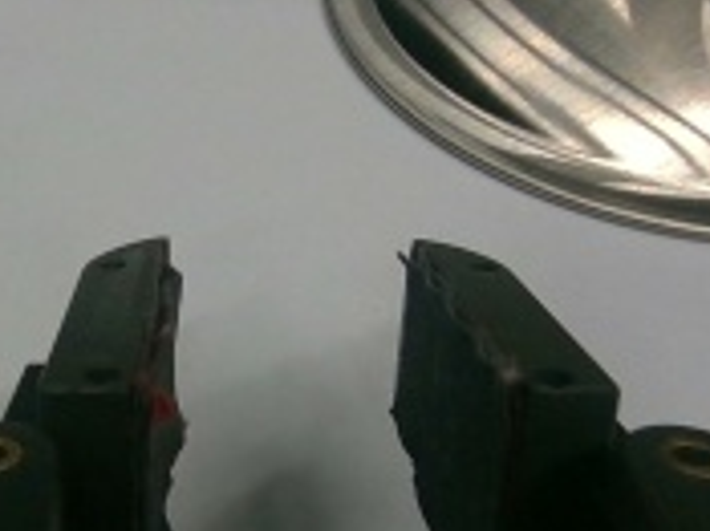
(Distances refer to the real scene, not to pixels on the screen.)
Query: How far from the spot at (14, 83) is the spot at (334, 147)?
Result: Approximately 6.5 cm
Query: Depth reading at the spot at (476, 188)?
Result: Approximately 15.7 cm
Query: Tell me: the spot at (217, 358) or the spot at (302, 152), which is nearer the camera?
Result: The spot at (217, 358)
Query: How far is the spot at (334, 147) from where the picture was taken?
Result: Approximately 16.1 cm
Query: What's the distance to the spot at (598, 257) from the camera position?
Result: Approximately 14.9 cm
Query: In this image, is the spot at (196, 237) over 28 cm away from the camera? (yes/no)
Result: No
